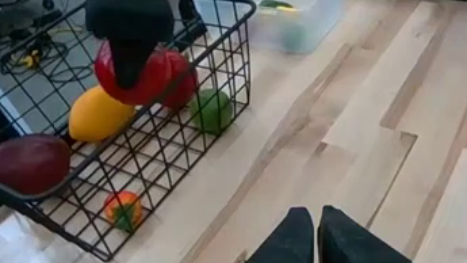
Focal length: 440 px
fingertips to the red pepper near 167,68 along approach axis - 14.9 in
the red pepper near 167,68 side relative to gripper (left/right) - left
